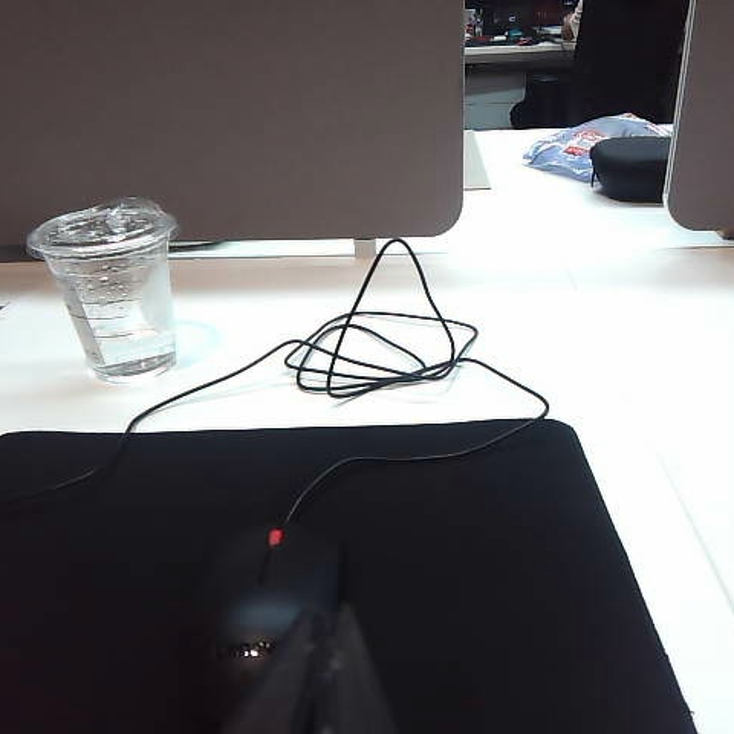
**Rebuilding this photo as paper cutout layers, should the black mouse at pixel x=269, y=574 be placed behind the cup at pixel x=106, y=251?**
No

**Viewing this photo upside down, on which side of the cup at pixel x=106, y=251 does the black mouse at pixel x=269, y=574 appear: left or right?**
Left

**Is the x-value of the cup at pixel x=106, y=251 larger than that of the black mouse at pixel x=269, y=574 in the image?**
No

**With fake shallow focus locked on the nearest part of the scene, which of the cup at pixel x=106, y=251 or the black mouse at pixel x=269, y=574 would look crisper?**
The black mouse

